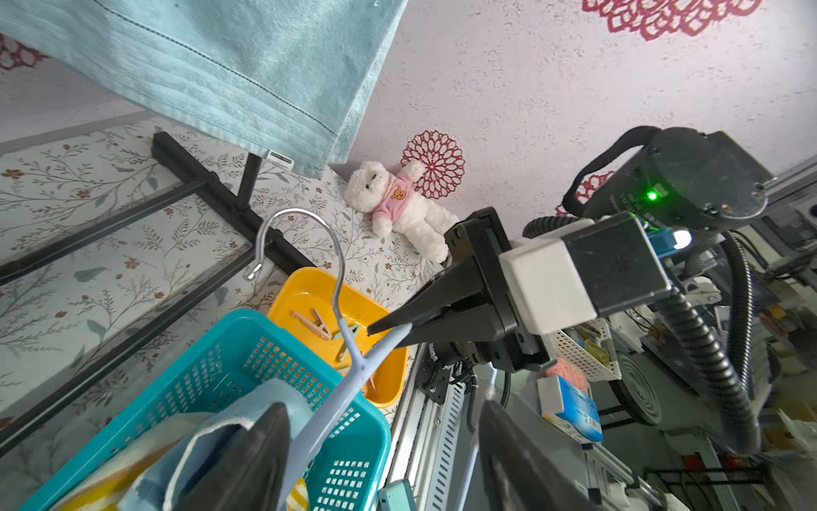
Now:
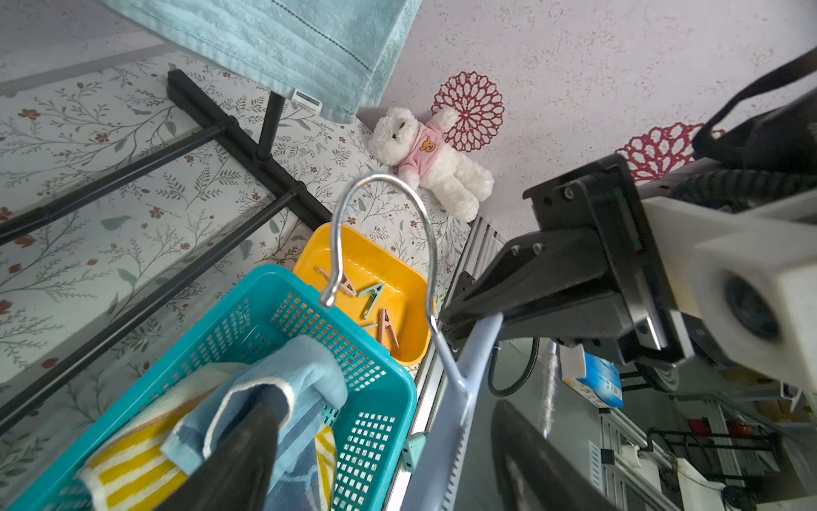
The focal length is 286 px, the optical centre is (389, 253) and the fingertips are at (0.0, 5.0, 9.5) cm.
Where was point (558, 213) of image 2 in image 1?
[459, 248]
